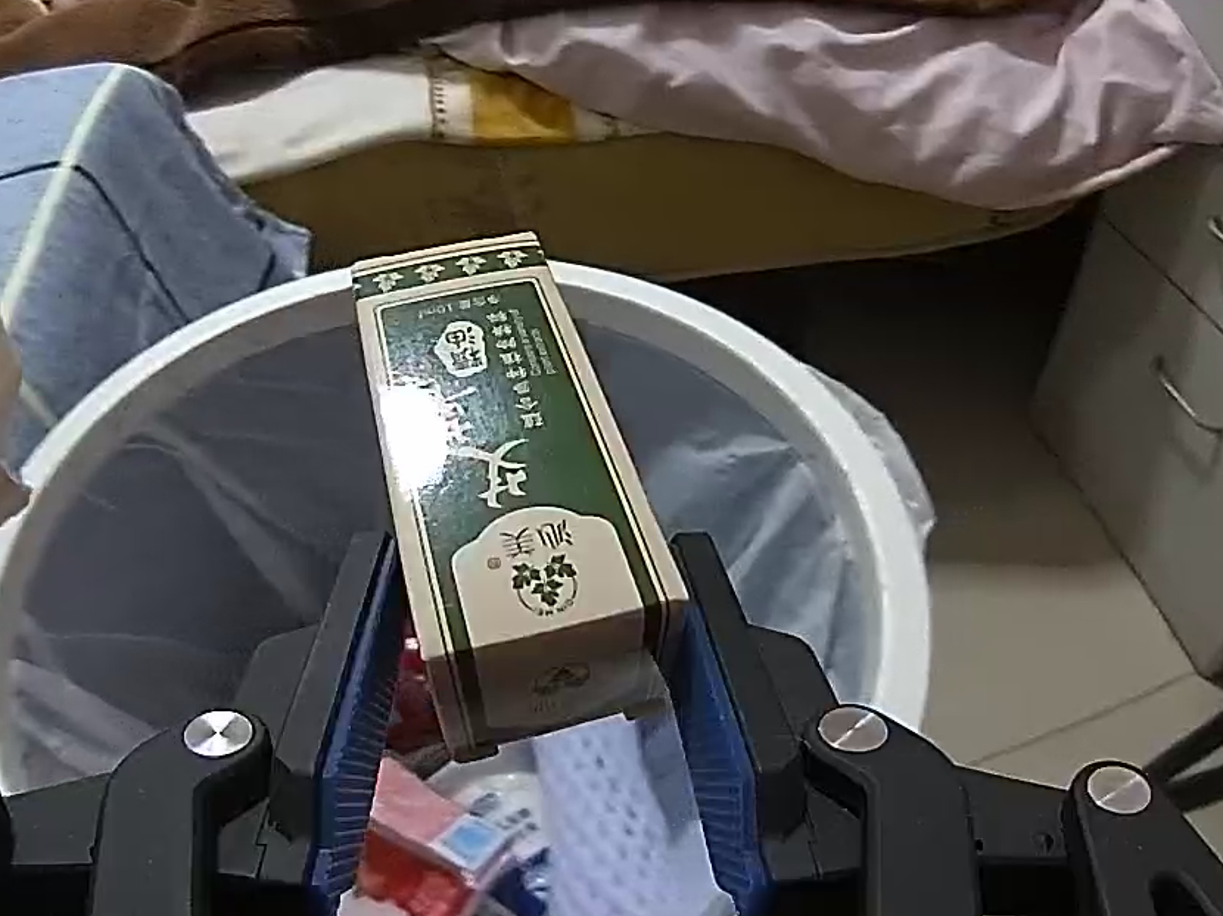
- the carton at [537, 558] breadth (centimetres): 2.9
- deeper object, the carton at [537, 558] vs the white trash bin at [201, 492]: white trash bin
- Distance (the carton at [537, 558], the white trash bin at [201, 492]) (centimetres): 21.2
